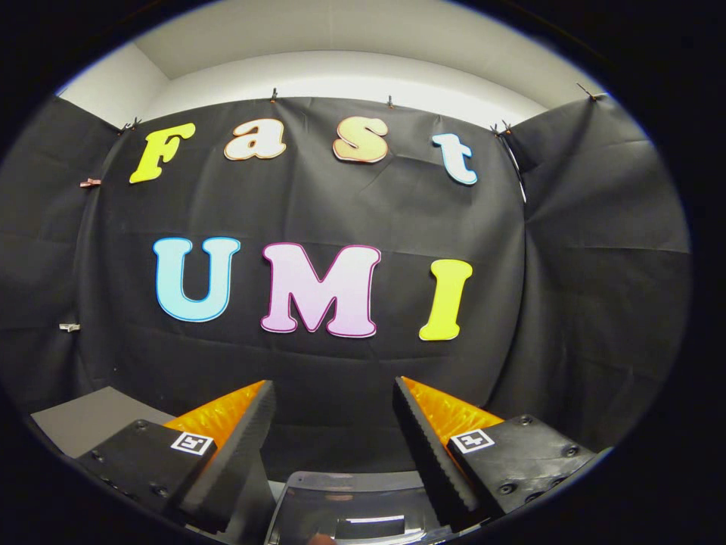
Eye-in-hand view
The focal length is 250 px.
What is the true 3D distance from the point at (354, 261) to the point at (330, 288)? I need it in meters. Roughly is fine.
My estimate is 0.11 m.

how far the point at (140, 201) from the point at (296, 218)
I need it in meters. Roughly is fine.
They're about 0.65 m apart.

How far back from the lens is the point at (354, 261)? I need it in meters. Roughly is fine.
It's 0.74 m away.

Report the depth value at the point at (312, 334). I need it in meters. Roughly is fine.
0.71 m or so.

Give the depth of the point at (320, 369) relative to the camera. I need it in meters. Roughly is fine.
Roughly 0.70 m.

